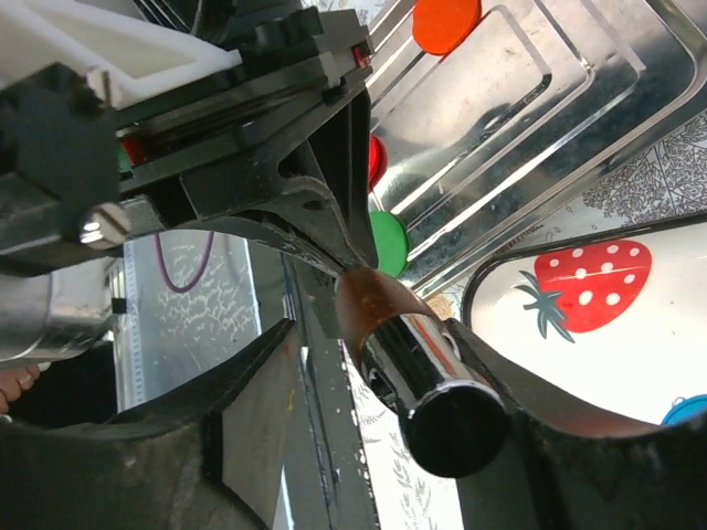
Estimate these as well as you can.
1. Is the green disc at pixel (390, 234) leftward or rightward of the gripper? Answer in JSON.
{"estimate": "right"}
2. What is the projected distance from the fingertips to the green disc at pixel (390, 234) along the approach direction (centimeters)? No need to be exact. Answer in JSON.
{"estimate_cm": 21}
